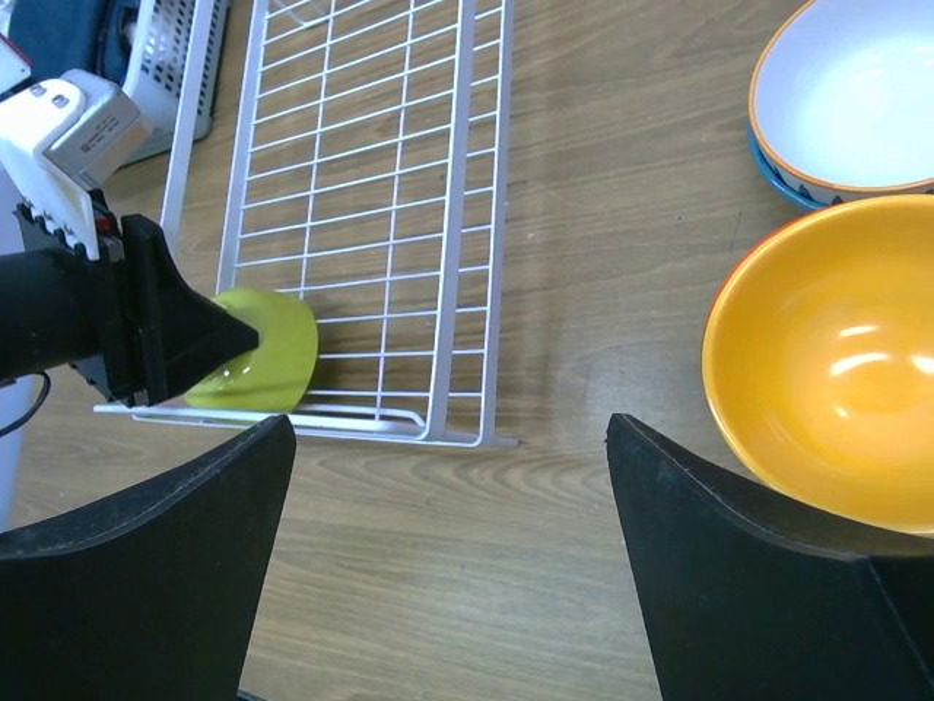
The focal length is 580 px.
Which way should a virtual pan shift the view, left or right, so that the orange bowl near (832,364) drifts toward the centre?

right

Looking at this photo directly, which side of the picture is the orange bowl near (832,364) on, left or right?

right

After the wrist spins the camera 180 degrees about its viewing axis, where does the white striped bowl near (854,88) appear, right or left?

left

